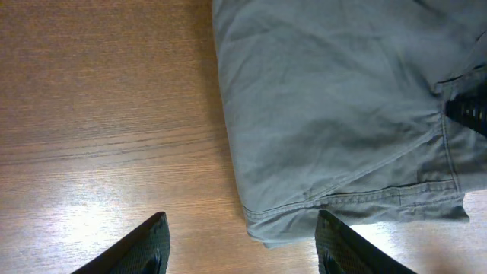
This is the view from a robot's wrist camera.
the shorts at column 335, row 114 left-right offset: Right 8 cm
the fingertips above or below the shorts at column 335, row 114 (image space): Below
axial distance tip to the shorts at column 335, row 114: 14 cm
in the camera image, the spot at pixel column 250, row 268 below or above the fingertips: Below
